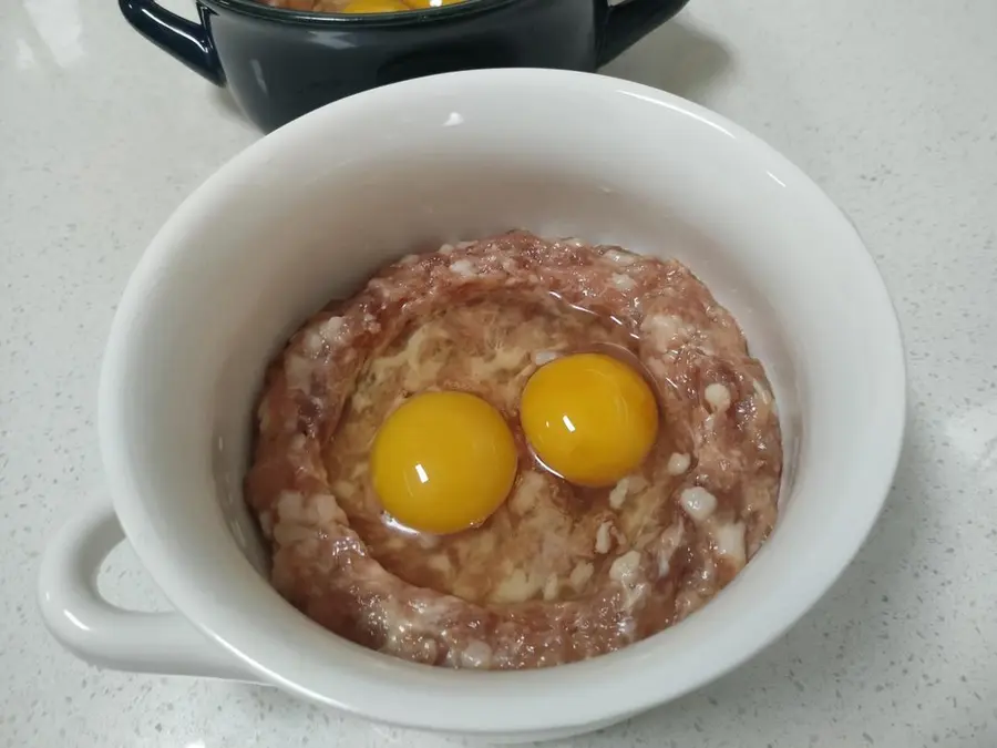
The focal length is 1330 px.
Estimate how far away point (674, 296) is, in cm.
31.6
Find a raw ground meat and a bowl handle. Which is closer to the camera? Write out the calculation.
Raw ground meat: at (543, 524), depth ≈ 30.8 cm
Bowl handle: at (110, 621), depth ≈ 24.2 cm
Comparison: 24.2 < 30.8
Closer to the camera: bowl handle
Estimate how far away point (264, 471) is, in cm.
29.4
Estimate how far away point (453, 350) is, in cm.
33.1
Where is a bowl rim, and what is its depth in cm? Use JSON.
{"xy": [585, 673], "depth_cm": 23.1}
